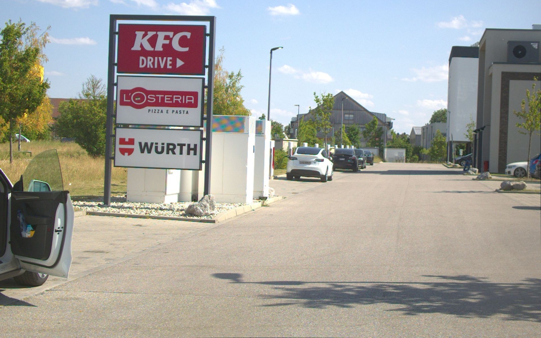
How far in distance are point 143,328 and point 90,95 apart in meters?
50.4

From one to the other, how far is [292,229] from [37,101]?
21.2 meters

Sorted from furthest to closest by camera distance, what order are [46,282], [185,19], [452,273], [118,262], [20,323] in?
1. [185,19]
2. [118,262]
3. [452,273]
4. [46,282]
5. [20,323]

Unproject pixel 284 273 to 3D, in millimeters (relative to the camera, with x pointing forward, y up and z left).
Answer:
(11857, -1318, -189)

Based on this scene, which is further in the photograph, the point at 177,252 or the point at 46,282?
the point at 177,252

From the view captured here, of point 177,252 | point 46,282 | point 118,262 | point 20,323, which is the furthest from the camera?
point 177,252

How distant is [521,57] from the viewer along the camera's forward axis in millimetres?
61788

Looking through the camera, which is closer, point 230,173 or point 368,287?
point 368,287

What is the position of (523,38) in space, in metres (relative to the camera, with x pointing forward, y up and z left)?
(63.33, 8.26, -16.71)

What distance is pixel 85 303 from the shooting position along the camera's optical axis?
963 cm

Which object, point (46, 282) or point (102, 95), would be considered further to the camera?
point (102, 95)

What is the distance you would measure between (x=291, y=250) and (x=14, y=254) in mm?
5593

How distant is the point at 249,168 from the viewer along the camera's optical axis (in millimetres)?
24431

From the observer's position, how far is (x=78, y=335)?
26.0 ft

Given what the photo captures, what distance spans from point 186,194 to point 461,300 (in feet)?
49.9

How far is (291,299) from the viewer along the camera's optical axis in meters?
10.0

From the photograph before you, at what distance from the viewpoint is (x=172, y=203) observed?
75.3 feet

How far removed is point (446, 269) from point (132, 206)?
34.8 ft

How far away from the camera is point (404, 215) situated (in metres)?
22.0

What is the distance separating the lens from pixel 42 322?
8.46 metres

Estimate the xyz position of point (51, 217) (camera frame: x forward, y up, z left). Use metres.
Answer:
(9.37, -0.50, 2.10)

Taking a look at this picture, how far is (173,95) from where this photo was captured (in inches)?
849

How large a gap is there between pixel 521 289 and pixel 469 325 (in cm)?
239
